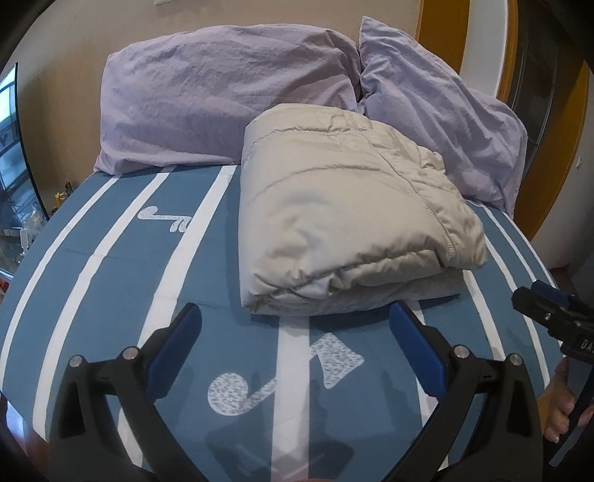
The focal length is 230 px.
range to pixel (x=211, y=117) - 352 mm
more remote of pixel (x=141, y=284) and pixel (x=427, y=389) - Pixel (x=141, y=284)
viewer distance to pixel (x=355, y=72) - 394 mm
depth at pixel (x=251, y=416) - 139 mm
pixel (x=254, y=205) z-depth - 201 mm
